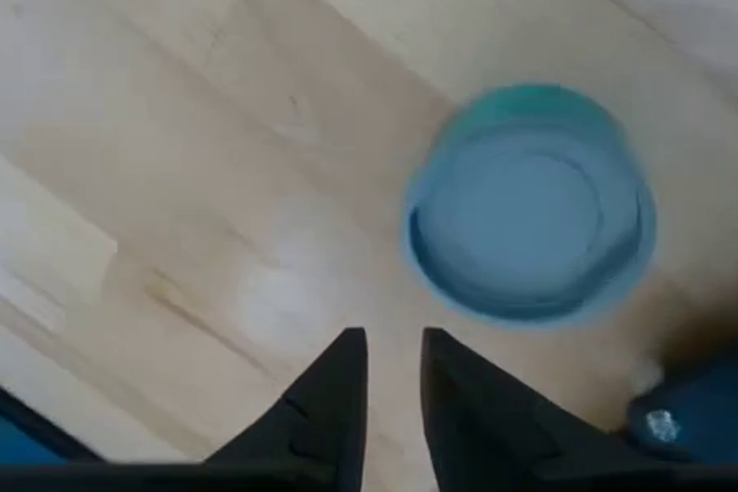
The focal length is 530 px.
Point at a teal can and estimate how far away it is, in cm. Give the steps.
Position in the image: (531, 220)
Endpoints: (406, 206), (654, 206)
Span in the image = 654 - 406 = 248 px
Actual span ≈ 6.3 cm
Depth = focal length × actual span / span in the image = 530 × 6.3 / 248 = 13.5 cm
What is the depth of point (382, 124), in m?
0.173
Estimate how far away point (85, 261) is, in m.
0.258
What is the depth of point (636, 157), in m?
0.153
